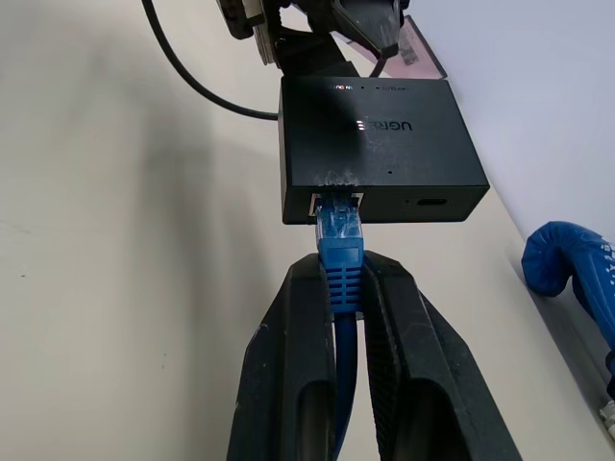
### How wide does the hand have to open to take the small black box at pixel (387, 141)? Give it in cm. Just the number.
6

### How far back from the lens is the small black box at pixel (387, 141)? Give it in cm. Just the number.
11

